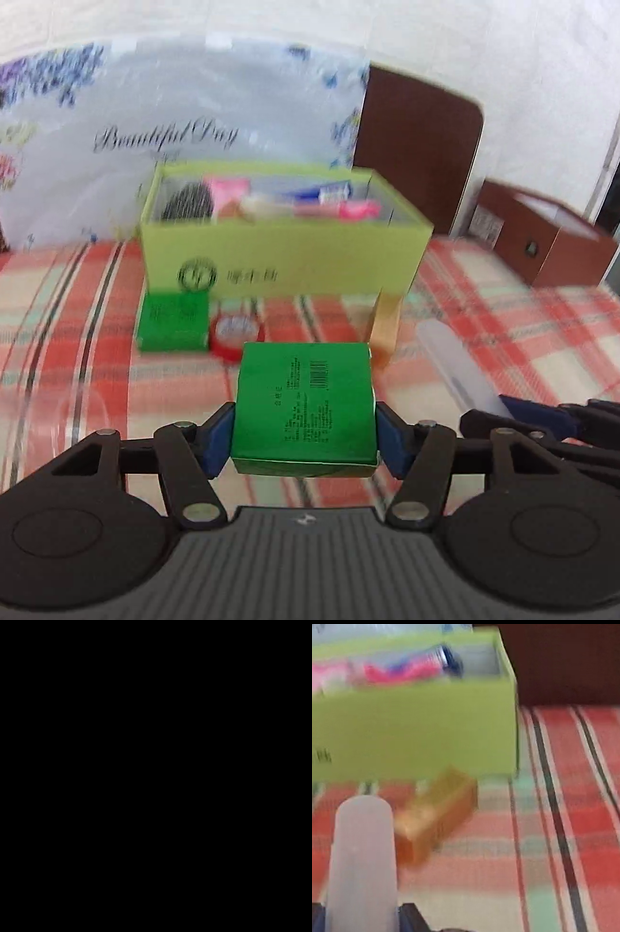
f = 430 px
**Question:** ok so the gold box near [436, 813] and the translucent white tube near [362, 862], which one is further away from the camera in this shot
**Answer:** gold box

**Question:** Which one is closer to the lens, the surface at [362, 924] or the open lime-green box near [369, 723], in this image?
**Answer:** surface at [362, 924]

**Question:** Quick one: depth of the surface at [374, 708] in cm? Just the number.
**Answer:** 32.4

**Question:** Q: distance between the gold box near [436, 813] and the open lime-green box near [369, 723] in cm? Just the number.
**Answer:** 9.7

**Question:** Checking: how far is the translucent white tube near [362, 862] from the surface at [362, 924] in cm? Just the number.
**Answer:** 2.5

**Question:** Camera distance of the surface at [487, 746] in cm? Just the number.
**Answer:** 34.4

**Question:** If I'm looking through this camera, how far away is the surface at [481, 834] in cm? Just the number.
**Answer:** 31.0

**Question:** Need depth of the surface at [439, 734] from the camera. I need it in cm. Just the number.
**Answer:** 33.7

